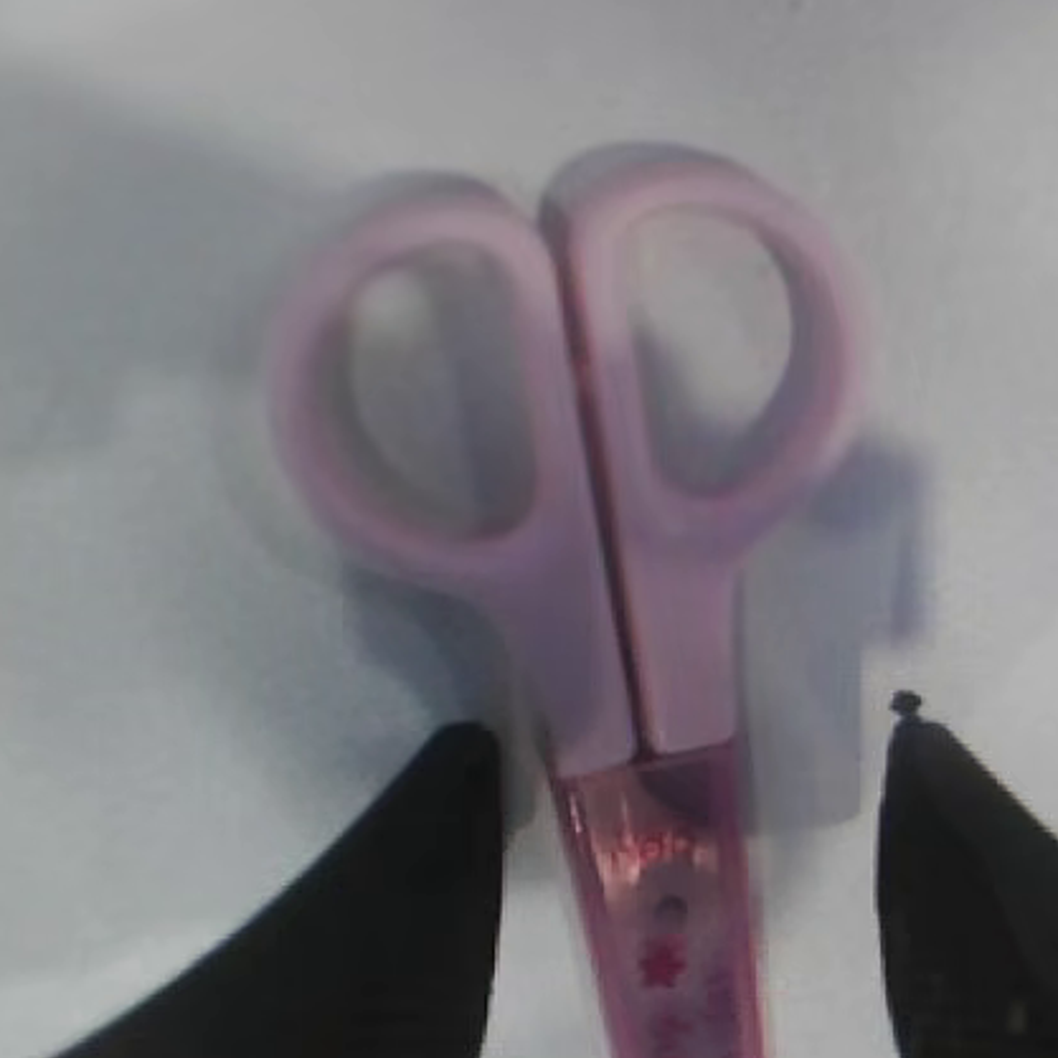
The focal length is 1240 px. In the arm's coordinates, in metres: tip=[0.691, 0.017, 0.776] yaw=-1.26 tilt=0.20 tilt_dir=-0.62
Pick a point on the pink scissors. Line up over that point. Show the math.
Pink scissors: at (607, 592)
Going straight down, the gripper lands at: (686, 797)
Error right in the picture ≈ -0.008 m
Error up in the picture ≈ 0.021 m
Picture right, in the arm's axes = (cos(yaw), sin(yaw)) = (cos(-1.26), sin(-1.26)) = (0.306, -0.952)
Picture up, in the arm's axes = (-sin(yaw), cos(yaw)) = (0.952, 0.306)
Move = error right × picture right + error up × picture up = -0.008 × (0.306, -0.952) + 0.021 × (0.952, 0.306) = (0.018, 0.014) m
Goal = tip + move = (0.691, 0.017) + (0.018, 0.014) = (0.709, 0.031) m
Length of the move = √(0.018² + 0.014²) = 0.023 m
Lined up to begin with (within 0.02 m)? 0.023 ≥ 0.02, so no
